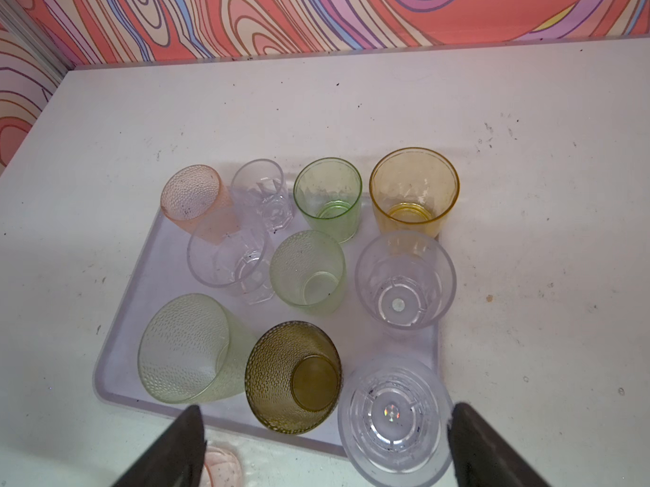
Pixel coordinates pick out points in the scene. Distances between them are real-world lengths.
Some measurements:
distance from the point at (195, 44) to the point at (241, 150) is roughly 28.1 cm
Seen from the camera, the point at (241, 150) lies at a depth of 48.8 cm.
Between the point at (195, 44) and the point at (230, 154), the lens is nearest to the point at (230, 154).
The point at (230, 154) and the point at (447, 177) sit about 32.6 cm from each other.
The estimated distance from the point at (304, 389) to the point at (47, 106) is 73.1 cm.
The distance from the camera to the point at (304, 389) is 32.6 cm.
